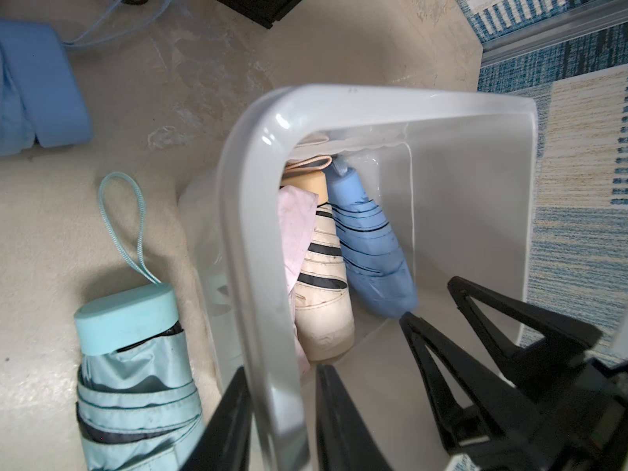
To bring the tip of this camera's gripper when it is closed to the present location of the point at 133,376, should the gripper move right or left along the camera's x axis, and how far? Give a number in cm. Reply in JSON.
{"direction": "left", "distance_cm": 9.9}

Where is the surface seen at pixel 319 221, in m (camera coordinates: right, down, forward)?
(0.002, -0.010, 0.202)

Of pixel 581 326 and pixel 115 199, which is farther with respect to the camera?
pixel 581 326

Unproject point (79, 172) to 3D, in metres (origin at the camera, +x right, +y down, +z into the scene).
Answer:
(-0.140, -0.035, 0.142)

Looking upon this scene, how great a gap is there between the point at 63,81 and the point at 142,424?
18.1 cm

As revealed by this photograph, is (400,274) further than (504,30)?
No

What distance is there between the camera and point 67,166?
5.44 inches

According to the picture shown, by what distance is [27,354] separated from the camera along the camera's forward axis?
5.30 inches

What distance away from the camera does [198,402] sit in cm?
18.2

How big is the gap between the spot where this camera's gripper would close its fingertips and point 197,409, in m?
0.130

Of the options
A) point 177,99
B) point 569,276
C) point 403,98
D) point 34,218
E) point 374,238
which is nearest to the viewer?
point 403,98

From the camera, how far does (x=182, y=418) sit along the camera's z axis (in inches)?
6.61

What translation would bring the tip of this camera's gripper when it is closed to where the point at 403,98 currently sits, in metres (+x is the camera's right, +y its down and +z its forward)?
(0.044, -0.099, 0.011)

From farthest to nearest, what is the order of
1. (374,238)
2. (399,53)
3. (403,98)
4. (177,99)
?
(399,53), (374,238), (177,99), (403,98)

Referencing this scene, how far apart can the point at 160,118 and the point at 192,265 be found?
0.328ft

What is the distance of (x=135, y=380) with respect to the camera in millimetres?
150

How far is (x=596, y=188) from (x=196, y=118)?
0.609m

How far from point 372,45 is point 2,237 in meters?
0.366

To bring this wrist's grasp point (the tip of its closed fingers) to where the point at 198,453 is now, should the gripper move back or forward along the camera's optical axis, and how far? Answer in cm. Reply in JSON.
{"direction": "back", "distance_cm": 4.4}

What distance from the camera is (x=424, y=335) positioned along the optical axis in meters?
0.184

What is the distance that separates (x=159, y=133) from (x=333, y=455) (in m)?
0.191

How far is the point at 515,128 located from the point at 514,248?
106 mm

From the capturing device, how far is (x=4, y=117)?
100mm

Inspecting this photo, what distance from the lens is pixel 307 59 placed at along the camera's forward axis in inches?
9.79

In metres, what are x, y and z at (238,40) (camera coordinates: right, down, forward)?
(-0.061, -0.145, 0.201)

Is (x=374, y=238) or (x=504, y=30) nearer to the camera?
(x=374, y=238)

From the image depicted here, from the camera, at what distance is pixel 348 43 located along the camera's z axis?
0.285m
